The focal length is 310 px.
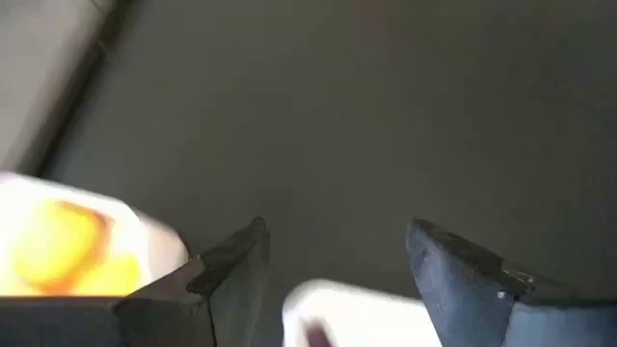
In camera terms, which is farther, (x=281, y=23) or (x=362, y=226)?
(x=281, y=23)

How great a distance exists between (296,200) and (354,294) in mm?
99

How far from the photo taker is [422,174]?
0.968ft

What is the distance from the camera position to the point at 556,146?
29.0 cm

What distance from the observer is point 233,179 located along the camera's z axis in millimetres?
314

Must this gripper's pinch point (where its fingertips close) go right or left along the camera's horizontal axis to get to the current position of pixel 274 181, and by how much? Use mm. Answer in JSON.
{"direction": "left", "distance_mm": 46}

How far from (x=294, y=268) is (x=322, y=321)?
5.0 cm

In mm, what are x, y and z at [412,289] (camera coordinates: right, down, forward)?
(86, 96, 265)

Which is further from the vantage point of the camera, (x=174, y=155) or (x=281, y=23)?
(x=281, y=23)

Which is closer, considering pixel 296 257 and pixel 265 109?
pixel 296 257

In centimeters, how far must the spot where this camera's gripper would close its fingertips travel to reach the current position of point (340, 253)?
17.9

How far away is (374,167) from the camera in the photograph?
0.30 meters

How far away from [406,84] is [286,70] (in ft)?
0.43

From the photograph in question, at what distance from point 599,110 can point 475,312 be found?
34.4 centimetres

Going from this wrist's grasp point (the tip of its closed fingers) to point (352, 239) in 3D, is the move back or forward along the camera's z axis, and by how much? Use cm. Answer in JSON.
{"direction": "forward", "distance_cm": 17.4}

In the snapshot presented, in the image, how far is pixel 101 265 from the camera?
264mm

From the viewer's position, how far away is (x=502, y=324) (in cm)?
6.1

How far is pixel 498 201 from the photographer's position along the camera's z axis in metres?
0.28

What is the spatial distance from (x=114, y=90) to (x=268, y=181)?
225 millimetres

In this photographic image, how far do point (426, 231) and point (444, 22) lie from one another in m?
0.34

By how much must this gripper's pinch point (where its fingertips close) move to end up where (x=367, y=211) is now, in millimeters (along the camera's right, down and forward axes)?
(42, 13, 180)

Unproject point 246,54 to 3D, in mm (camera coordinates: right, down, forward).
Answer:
(-75, -142, 361)

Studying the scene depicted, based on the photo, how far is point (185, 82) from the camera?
0.36 meters

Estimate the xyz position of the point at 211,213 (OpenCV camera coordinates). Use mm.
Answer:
(-97, 36, 305)

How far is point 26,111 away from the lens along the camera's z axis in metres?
0.35
